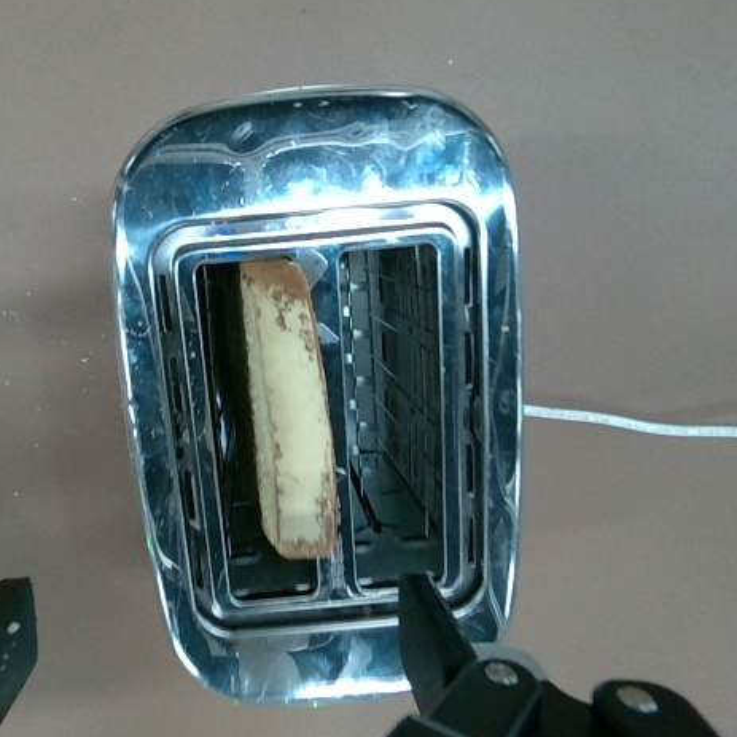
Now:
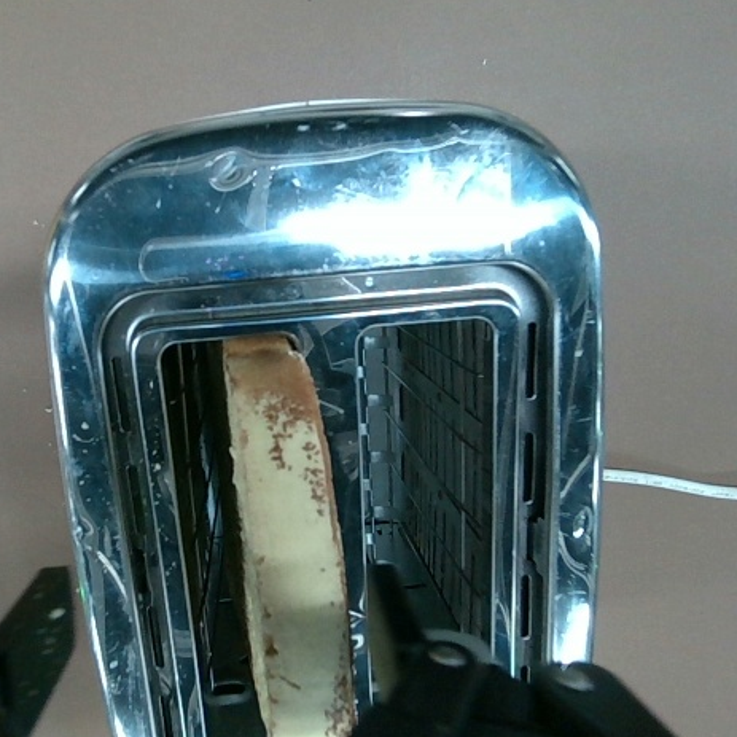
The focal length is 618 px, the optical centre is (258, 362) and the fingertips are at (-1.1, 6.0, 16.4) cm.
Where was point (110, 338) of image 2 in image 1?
[158, 260]
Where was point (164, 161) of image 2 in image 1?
[199, 129]
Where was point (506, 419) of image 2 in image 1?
[449, 318]
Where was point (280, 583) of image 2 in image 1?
[284, 405]
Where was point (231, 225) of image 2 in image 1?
[247, 174]
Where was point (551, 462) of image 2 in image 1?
[483, 351]
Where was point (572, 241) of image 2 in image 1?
[492, 185]
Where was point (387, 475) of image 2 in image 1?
[371, 399]
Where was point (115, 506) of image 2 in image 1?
[161, 385]
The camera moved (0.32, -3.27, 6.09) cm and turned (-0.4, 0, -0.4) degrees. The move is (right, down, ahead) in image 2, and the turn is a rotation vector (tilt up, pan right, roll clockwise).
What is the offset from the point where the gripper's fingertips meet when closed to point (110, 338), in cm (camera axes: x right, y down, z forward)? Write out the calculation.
Match in image 1: (158, 260)
Lens distortion: small
Without the rotation = (158, 260) rotated by (0.4, 0, 0.4) degrees = (159, 255)
Parallax in y = 255 - 338 = -83 px
Pixels from centre = 255 - 362 = -107 px
Depth = (focal length * move down - pixels from centre * move ahead) / parallax = (618 * (-3.27) - (-107) * 6.09) / (-83) = (-2020.86 - (-651.63)) / (-83) = -1369.23 / (-83) = 16.5 cm
Right of the camera = (x - centre x) * depth / focal length = (110 - 258) * 16.5 / 618 = -4.0 cm
Down from the camera = (y - centre y) * depth / focal length = (338 - 362) * 16.5 / 618 = -0.6 cm
Offset = (right, down, depth) - fingertips = (-4.0, -0.6, 16.5) - (-1.1, 6.0, 16.4) = (-2.9, -6.6, 0.1) cm
If I closed now, would that point be between the fingertips? no
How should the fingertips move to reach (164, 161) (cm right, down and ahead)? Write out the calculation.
Match in image 1: (199, 129)
Lens distortion: small
Without the rotation = (199, 129) rotated by (0.4, 0, 0.4) degrees = (200, 124)
Parallax in y = 124 - 161 = -37 px
Pixels from centre = 124 - 362 = -238 px
Depth = (focal length * move down - pixels from centre * move ahead) / parallax = (618 * (-3.27) - (-238) * 6.09) / (-37) = (-2020.86 - (-1449.42)) / (-37) = -571.44 / (-37) = 15.4 cm
Right of the camera = (x - centre x) * depth / focal length = (164 - 258) * 15.4 / 618 = -2.3 cm
Down from the camera = (y - centre y) * depth / focal length = (161 - 362) * 15.4 / 618 = -5.0 cm
Offset = (right, down, depth) - fingertips = (-2.3, -5.0, 15.4) - (-1.1, 6.0, 16.4) = (-1.2, -11.0, -1.0) cm
If I closed now, would that point be between the fingertips? no
